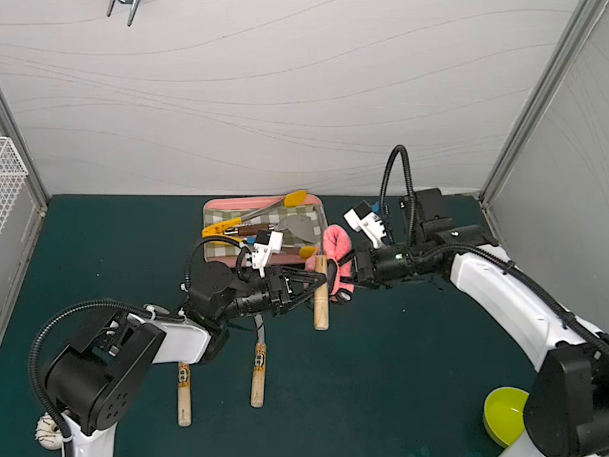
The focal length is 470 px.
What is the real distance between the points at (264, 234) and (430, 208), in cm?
27.7
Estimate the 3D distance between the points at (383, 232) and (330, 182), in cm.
48.8
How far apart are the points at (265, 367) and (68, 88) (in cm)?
72.1
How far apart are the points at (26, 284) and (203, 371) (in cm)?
47.3
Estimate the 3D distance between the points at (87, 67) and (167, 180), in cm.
33.9
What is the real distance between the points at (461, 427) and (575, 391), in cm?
45.2
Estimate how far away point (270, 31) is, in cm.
93.2
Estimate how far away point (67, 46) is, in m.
0.947
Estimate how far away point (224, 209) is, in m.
1.196
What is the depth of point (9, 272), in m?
1.135
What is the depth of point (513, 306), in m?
0.538
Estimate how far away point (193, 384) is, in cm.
90.2
